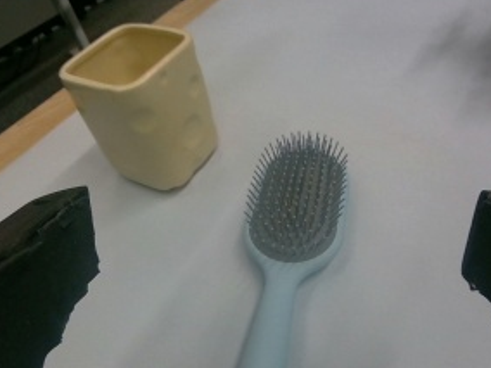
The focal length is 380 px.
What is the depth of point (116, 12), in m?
2.17
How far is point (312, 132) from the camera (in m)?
0.36
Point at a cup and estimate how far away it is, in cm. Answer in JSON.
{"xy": [158, 76], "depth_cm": 25.9}
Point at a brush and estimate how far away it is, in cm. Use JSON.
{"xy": [293, 227], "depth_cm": 25.4}
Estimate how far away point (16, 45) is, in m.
1.93
